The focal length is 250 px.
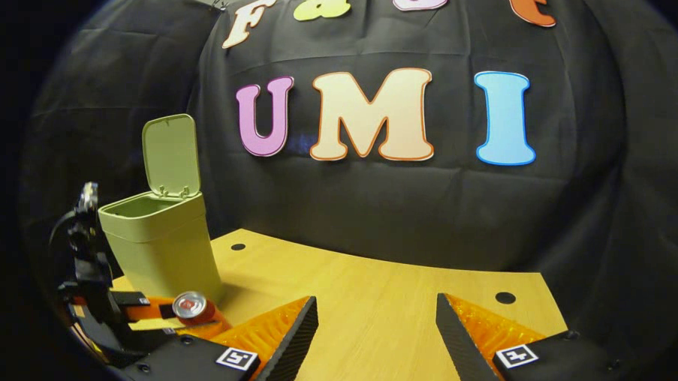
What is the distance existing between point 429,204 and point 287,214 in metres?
0.500

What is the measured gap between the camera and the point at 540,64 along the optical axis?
0.408m

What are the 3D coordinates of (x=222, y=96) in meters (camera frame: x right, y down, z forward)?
(-0.541, -0.469, 0.906)

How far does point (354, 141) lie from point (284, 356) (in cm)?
67.2

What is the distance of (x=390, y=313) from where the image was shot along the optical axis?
1.561ft

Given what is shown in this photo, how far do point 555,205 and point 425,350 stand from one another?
557 millimetres

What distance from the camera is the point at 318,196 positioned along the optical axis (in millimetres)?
789

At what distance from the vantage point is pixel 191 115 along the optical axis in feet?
3.180

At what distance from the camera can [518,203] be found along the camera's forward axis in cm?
51.8

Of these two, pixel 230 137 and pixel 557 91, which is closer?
pixel 557 91

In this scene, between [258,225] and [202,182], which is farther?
[202,182]

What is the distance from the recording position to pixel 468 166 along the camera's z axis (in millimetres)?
569

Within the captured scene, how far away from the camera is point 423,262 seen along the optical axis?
676 mm

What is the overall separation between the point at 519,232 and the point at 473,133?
349mm

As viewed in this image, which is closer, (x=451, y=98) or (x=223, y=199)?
(x=451, y=98)

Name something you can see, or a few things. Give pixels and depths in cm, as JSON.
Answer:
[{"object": "bare wooden desktop", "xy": [378, 336], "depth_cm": 40.3}, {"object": "bench", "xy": [378, 305], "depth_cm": 50.8}]

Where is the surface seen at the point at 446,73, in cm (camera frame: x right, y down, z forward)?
(28.8, -38.1, 55.1)

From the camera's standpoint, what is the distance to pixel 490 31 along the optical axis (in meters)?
0.457
